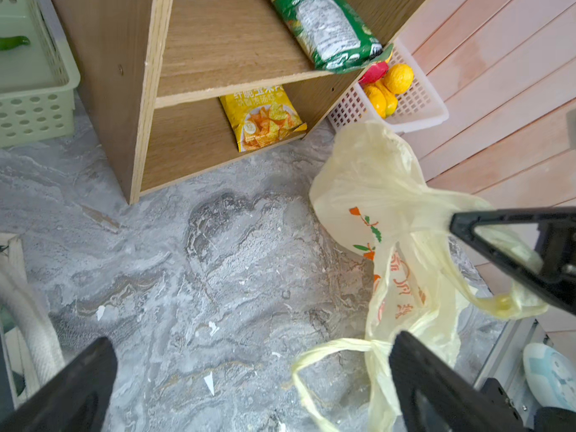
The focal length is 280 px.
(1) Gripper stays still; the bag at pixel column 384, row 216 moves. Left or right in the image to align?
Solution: left
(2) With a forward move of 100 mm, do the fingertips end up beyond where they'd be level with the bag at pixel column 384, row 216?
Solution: no
